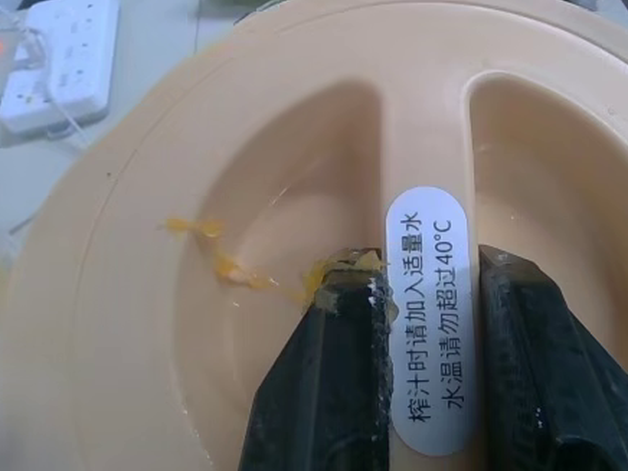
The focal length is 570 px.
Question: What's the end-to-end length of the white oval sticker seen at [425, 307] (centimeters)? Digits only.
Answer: 4.2

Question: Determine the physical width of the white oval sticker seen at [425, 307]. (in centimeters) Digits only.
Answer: 1.2

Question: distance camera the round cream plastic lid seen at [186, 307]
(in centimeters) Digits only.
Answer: 10.0

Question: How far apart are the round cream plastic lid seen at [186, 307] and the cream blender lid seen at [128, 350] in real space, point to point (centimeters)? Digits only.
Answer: 1.2

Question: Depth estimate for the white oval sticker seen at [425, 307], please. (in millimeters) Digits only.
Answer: 87

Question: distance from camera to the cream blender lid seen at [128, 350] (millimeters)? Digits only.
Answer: 95

